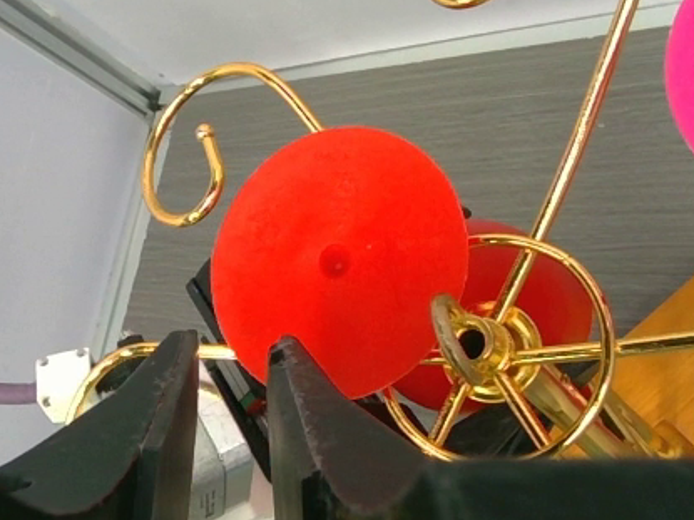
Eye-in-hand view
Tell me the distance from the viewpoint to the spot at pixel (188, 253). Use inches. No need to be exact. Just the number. 27
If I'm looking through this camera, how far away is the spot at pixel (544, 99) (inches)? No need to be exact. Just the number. 22
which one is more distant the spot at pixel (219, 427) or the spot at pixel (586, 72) spot at pixel (586, 72)
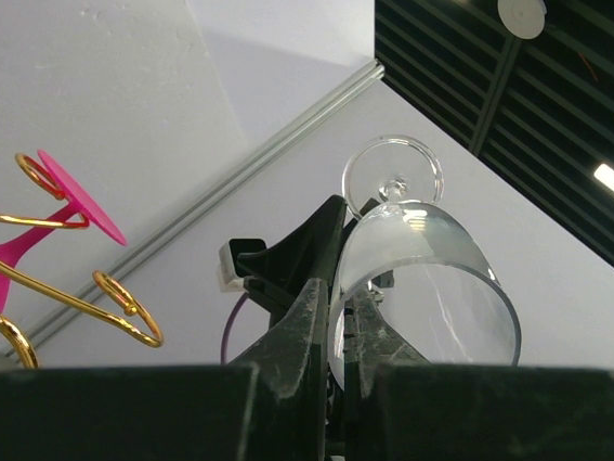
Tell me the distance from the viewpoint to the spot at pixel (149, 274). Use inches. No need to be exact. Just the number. 36
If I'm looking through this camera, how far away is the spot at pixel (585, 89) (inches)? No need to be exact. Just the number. 70
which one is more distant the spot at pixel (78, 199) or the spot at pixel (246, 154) spot at pixel (246, 154)
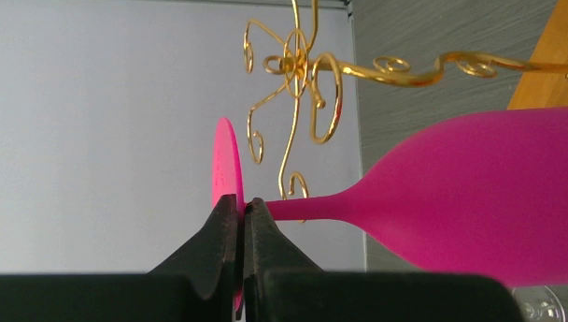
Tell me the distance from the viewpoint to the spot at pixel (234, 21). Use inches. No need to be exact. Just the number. 36
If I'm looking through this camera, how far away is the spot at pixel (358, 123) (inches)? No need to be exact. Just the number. 35
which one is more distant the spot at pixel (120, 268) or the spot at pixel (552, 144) spot at pixel (120, 268)
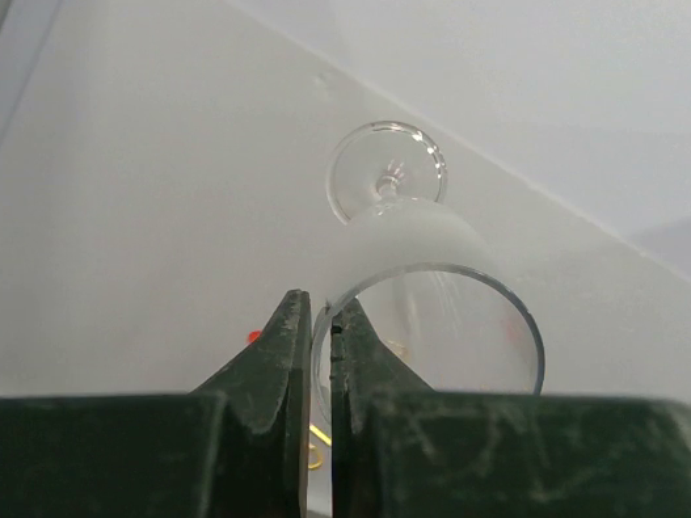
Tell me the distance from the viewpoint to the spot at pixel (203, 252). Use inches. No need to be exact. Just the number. 29
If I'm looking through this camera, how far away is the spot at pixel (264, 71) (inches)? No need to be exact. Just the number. 26
